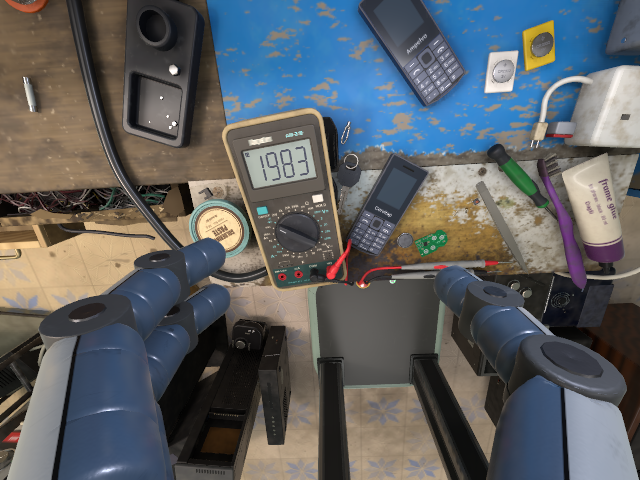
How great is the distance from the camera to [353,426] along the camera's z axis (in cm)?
152.8

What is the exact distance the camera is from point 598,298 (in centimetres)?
100.0

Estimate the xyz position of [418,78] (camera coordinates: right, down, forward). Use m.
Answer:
(0.097, -0.159, 0.270)

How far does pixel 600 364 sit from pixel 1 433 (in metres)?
1.823

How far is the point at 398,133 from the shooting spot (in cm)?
29.9

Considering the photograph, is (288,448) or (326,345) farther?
(288,448)

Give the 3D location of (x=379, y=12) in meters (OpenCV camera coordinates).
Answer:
(0.055, -0.209, 0.253)

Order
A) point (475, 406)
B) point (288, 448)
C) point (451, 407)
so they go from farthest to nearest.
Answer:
point (288, 448)
point (475, 406)
point (451, 407)

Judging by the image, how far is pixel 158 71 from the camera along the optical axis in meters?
0.266

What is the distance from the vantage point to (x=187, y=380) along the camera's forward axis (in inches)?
41.34

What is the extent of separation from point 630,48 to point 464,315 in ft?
1.081

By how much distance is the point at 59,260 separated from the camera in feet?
3.942

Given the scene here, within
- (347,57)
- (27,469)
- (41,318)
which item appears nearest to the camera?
(27,469)

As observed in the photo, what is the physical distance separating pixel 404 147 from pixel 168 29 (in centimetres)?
25.0

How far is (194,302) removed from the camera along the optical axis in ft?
0.376

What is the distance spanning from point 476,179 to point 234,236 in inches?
11.24

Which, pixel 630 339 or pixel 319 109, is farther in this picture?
pixel 630 339

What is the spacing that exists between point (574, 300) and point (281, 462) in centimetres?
172.5

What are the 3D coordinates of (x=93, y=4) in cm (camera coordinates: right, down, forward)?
(-21.7, -22.5, 26.3)

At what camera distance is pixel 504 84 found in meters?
0.278

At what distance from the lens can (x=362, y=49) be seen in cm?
27.3

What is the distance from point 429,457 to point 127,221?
1995mm

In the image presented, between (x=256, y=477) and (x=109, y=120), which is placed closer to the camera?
(x=109, y=120)
